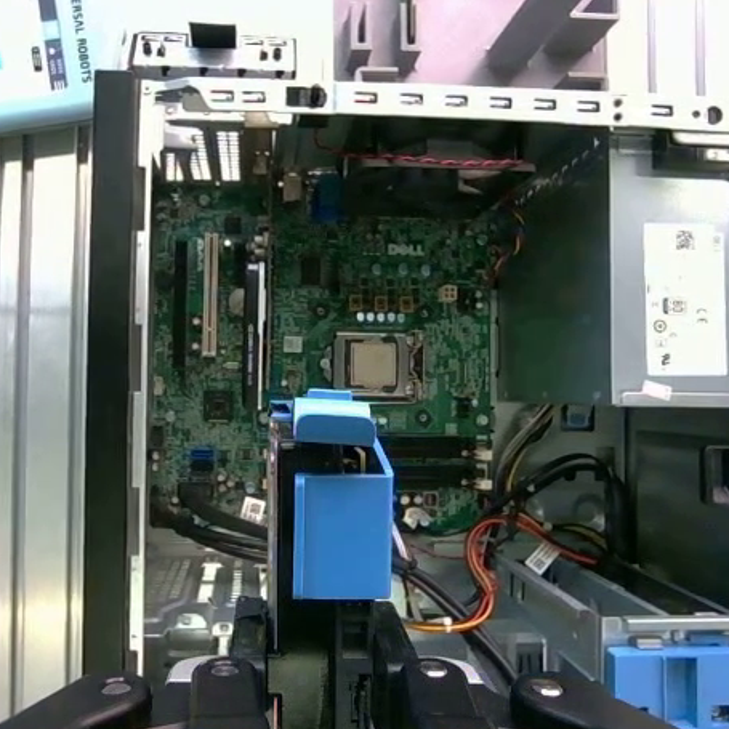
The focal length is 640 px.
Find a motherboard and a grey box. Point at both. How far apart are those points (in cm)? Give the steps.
Motherboard: at (285, 297), depth ≈ 45.2 cm
Grey box: at (585, 337), depth ≈ 34.4 cm
Gap in the image plane ≈ 16.6 cm
Depth gap = 45.2 − 34.4 = 10.8 cm
Distance = √(gap in the image plane² + depth gap²) = √(16.6² + 10.8²) = 19.8 cm
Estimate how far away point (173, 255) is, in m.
0.447
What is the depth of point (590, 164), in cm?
34.1
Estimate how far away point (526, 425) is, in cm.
44.9
